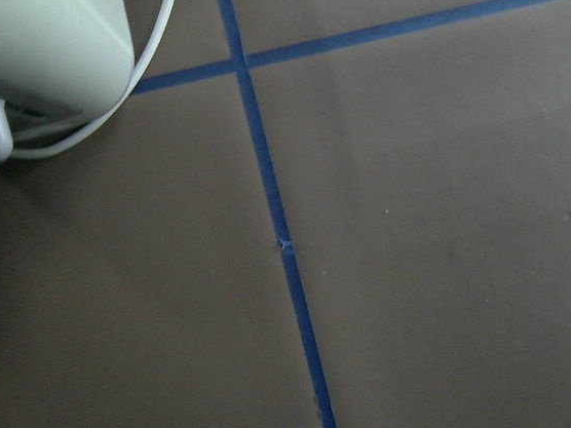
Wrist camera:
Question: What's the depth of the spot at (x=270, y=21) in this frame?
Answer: Somewhere near 0.339 meters.

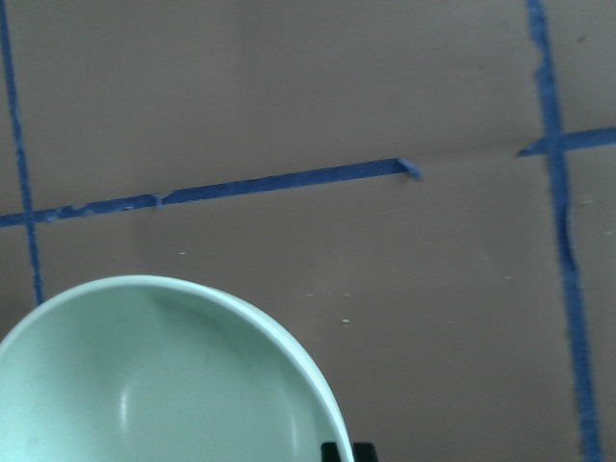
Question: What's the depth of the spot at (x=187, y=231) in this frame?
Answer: Somewhere near 0.329 meters.

